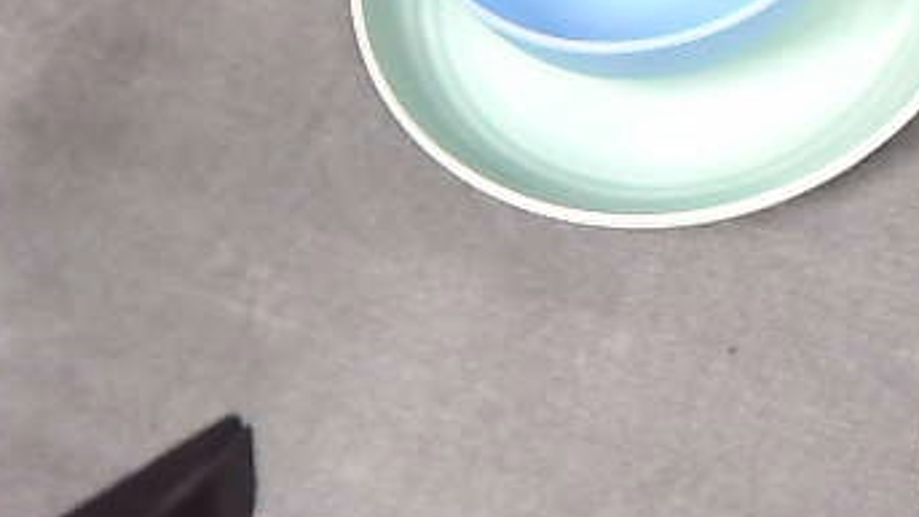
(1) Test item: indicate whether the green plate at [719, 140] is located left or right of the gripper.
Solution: right
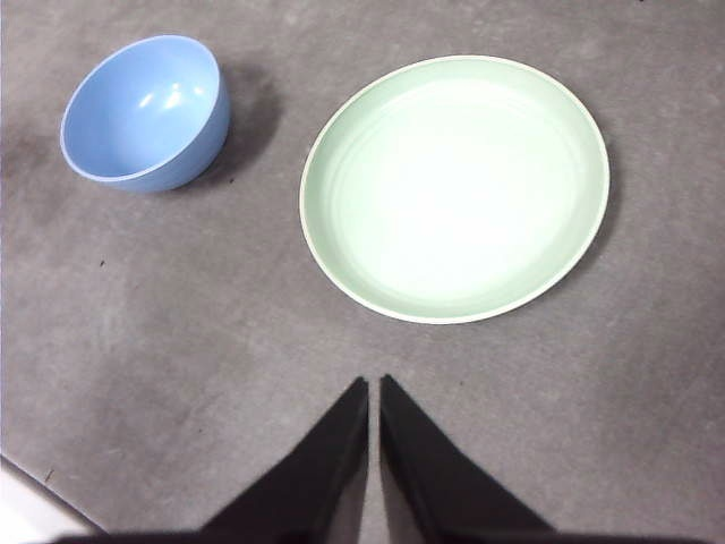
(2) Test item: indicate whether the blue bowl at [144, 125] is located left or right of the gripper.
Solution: left
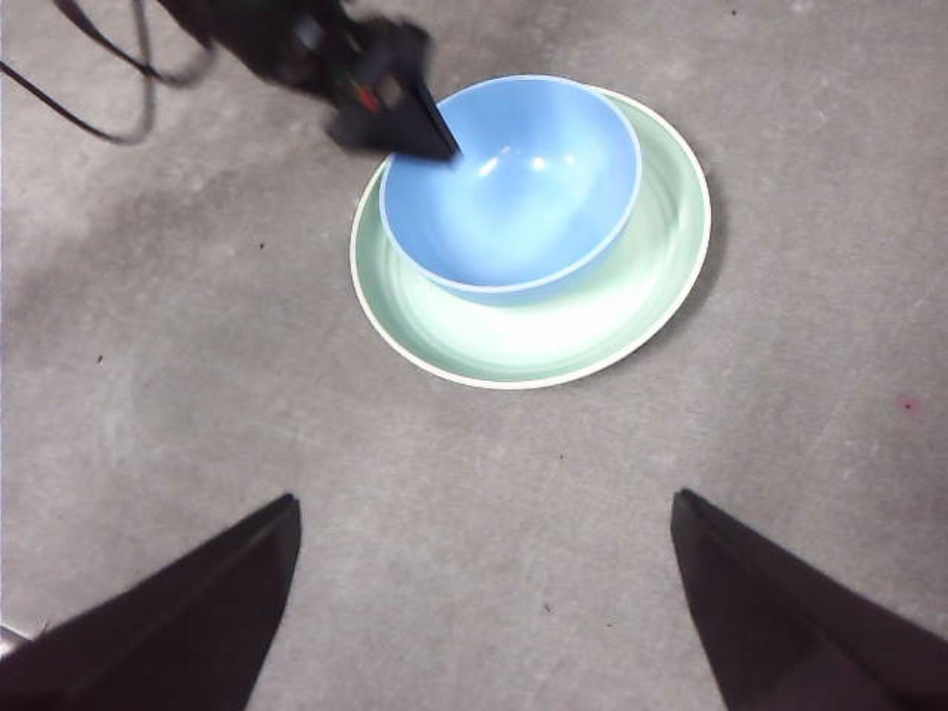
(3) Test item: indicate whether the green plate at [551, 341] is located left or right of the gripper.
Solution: right
